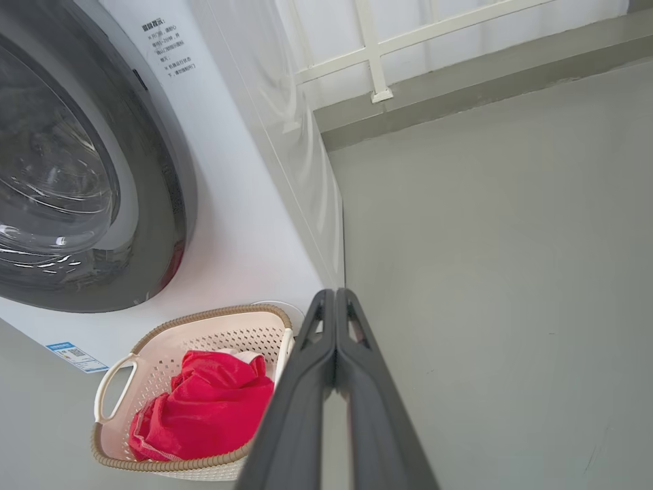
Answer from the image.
Operator: Say which is more distant from the camera: pixel (x=496, y=78) or pixel (x=294, y=310).
Robot: pixel (x=496, y=78)
Operator: From the camera's viewpoint, is pixel (x=21, y=95) closer in than pixel (x=132, y=322)?
Robot: yes
Operator: How far back from the lens is pixel (x=345, y=191)? Answer in centimetres. Number only.
Robot: 104.2
Operator: Which one is more distant from the lens: pixel (x=578, y=37) or pixel (x=651, y=225)?
Robot: pixel (x=578, y=37)
Operator: If I drew a straight line from pixel (x=496, y=78) to pixel (x=21, y=95), how long would it be? Answer in centimetres. Number only.
Robot: 121.1
